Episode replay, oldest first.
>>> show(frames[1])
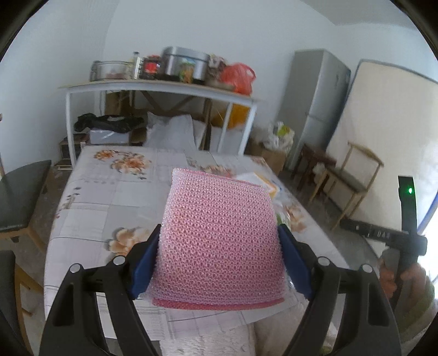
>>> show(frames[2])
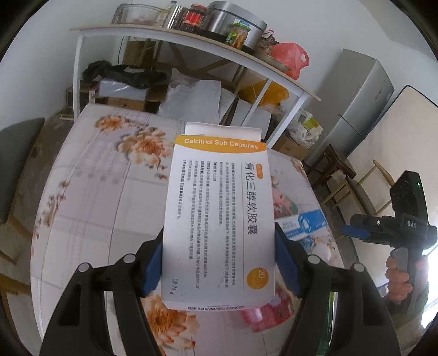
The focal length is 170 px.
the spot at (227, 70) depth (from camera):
141.5 cm.
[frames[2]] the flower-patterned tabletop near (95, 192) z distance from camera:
20.7 cm.
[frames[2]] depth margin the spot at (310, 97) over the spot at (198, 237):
163.5 cm.
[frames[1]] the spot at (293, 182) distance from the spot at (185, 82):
148.4 cm.
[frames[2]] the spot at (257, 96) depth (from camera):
109.7 cm.
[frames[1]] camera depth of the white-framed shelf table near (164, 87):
68.0 cm.
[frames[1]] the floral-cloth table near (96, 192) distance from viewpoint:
31.1 cm.
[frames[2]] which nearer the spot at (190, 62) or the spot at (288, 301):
The spot at (288, 301).
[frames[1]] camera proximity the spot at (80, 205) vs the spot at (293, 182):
The spot at (80, 205).
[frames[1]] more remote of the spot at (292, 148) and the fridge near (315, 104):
The spot at (292, 148).
